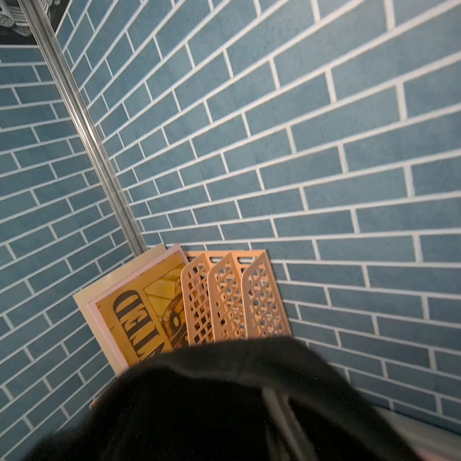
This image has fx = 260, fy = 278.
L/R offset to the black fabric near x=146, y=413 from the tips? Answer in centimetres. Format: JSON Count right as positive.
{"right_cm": -1.7}

